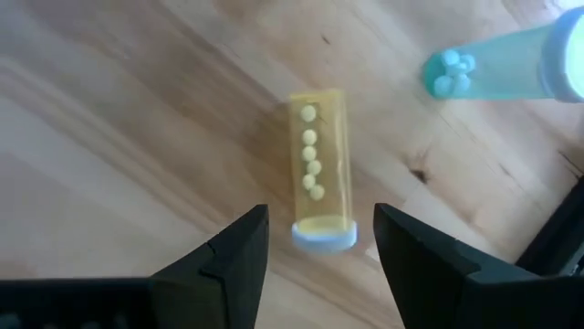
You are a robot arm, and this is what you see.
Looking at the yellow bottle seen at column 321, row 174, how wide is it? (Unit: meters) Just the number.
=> 0.027
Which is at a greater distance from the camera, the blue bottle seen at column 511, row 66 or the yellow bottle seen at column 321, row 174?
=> yellow bottle
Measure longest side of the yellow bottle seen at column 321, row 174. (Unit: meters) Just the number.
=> 0.070
